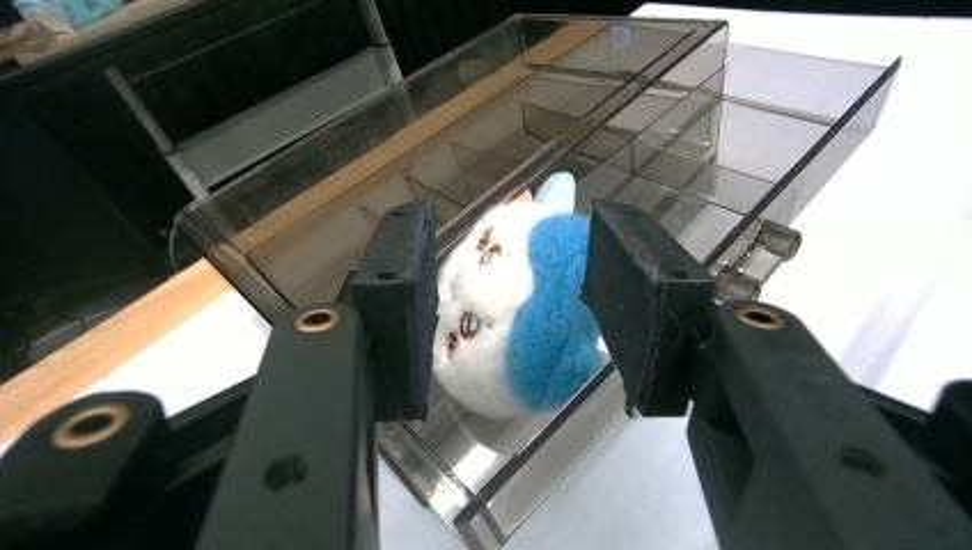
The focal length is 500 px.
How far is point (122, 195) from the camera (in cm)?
134.4
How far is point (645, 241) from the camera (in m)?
0.091
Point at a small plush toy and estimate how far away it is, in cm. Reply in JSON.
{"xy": [514, 310], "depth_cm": 13.0}
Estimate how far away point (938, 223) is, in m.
0.249
